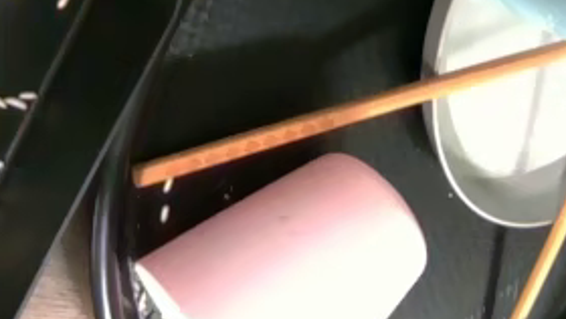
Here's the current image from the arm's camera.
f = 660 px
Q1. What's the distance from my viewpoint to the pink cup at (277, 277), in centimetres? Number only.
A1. 21.0

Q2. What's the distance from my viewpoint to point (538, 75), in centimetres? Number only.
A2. 30.7

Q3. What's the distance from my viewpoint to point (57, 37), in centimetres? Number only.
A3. 20.0

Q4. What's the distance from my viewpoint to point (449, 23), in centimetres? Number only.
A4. 26.6

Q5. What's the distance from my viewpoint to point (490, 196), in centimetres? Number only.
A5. 31.6

